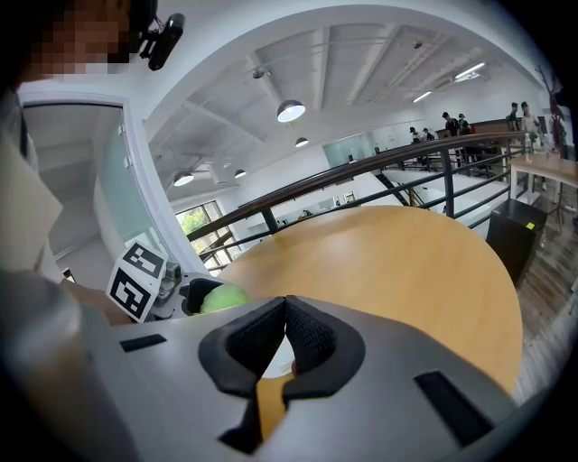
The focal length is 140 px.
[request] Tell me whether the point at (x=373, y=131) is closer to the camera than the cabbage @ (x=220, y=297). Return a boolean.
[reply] false
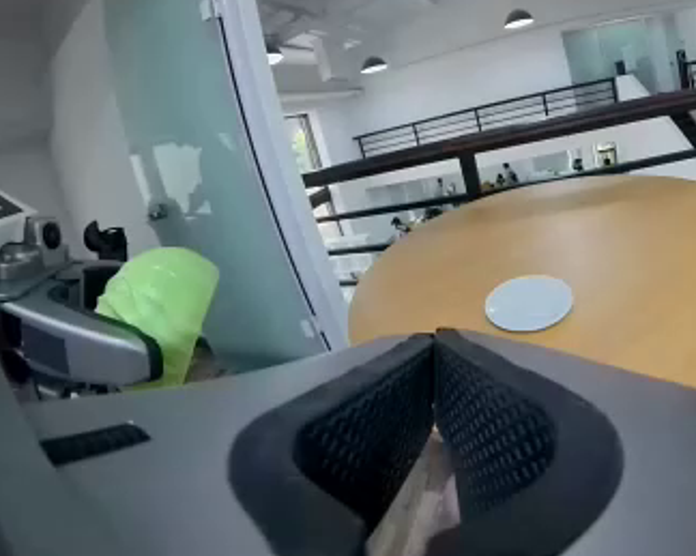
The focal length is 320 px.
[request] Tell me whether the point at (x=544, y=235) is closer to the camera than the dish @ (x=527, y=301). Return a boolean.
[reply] false
